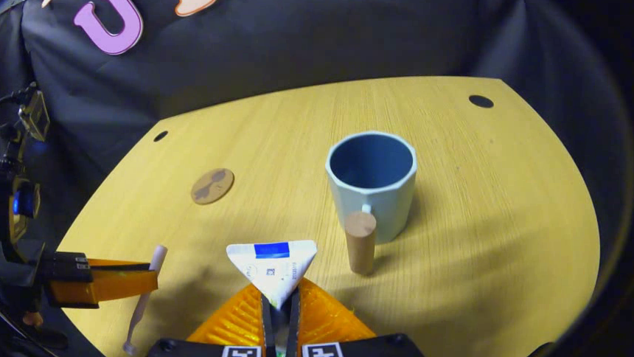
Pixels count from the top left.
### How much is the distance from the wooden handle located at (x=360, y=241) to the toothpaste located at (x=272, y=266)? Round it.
Roughly 6cm.

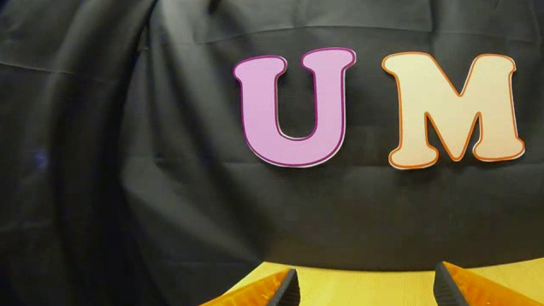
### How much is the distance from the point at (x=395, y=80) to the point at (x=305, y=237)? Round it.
Roughly 50cm.

